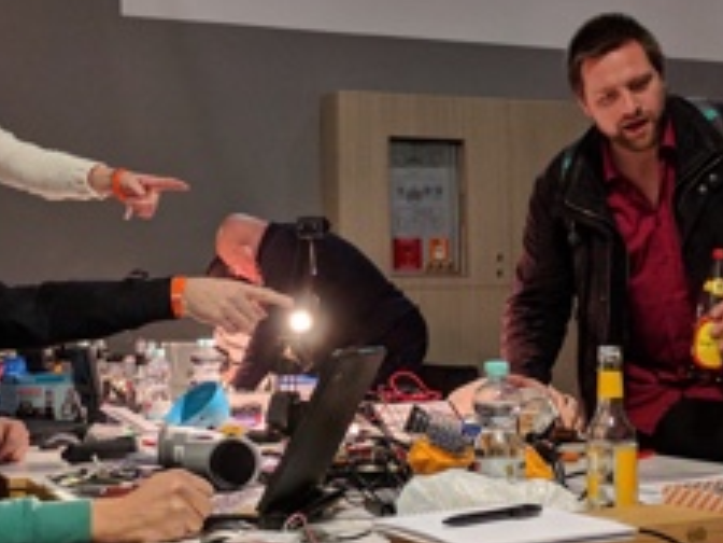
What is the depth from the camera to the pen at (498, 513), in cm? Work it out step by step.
Edge pixels: (442, 521), (542, 508)
Real size parallel to the image plane ≈ 10.9 cm
Size in the image = √((542 − 442)² + (521 − 508)²) = 101 px
Focal length ≈ 1190 px
Depth = focal length × real size ÷ size in the image = 1190 × 10.9 ÷ 101 = 128.4 cm
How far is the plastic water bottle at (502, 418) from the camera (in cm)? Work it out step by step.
Edge pixels: (495, 359), (502, 478)
Real size parallel to the image plane ≈ 20.5 cm
Size in the image = √((502 − 495)² + (478 − 359)²) = 119 px
Depth = focal length × real size ÷ size in the image = 1190 × 20.5 ÷ 119 = 205.0 cm
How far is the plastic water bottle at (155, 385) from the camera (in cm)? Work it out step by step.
Edge pixels: (154, 340), (153, 419)
Real size parallel to the image plane ≈ 21.5 cm
Size in the image = √((154 − 153)² + (419 − 340)²) = 79 px
Depth = focal length × real size ÷ size in the image = 1190 × 21.5 ÷ 79 = 323.9 cm
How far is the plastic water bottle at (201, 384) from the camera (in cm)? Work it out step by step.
Edge pixels: (211, 339), (176, 426)
Real size parallel to the image plane ≈ 19.2 cm
Size in the image = √((211 − 176)² + (426 − 339)²) = 94 px
Depth = focal length × real size ÷ size in the image = 1190 × 19.2 ÷ 94 = 243.1 cm
